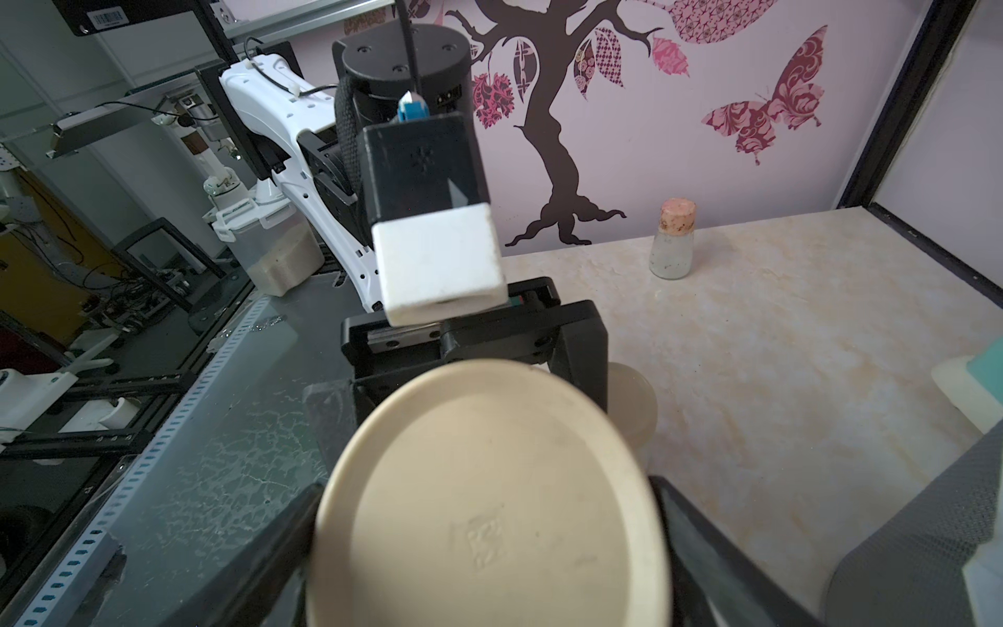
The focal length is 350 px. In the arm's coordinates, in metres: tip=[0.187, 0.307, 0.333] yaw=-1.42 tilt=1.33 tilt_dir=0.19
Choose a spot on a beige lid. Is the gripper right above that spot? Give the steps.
Beige lid: at (489, 514)
Spot straight below the gripper: (491, 502)
Offset right in the picture ≈ 0.003 m
Offset up in the picture ≈ -0.009 m
Picture right, in the arm's axes = (cos(yaw), sin(yaw)) = (cos(-1.42), sin(-1.42)) = (0.150, -0.989)
Picture up, in the arm's axes = (-sin(yaw), cos(yaw)) = (0.989, 0.150)
Move = offset right · picture right + offset up · picture up = 0.003 · (0.150, -0.989) + (-0.009) · (0.989, 0.150) = (-0.008, -0.004) m
Goal = tip + move = (0.187, 0.307) + (-0.008, -0.004) = (0.179, 0.303) m
Length of the move = √((-0.008)² + (-0.004)²) = 0.009 m
Lined up (within 0.02 m)? 0.009 < 0.02, so yes
